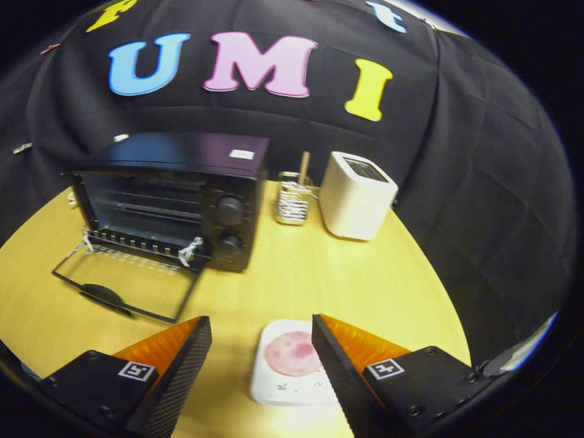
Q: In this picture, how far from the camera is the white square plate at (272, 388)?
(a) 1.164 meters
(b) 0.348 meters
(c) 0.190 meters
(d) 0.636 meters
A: (c)
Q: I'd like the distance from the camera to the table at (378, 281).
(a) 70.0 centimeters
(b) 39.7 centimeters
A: (b)
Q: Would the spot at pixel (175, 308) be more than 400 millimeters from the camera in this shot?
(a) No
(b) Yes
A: (a)
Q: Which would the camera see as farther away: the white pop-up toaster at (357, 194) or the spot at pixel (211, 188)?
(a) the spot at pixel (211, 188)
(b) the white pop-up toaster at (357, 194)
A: (b)
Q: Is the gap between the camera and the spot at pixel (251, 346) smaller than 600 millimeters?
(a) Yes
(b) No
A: (a)
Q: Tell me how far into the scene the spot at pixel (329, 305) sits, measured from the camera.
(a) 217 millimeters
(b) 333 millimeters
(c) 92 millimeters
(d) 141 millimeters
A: (b)
